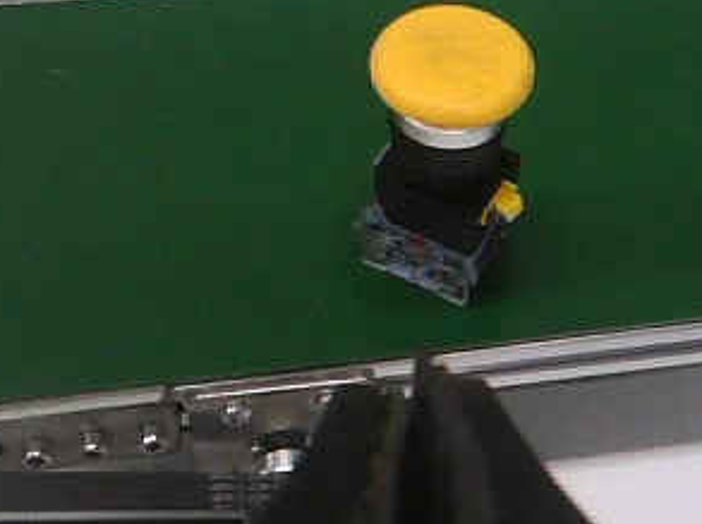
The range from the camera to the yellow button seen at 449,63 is 26.6 centimetres.
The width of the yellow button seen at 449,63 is 3.7 centimetres.
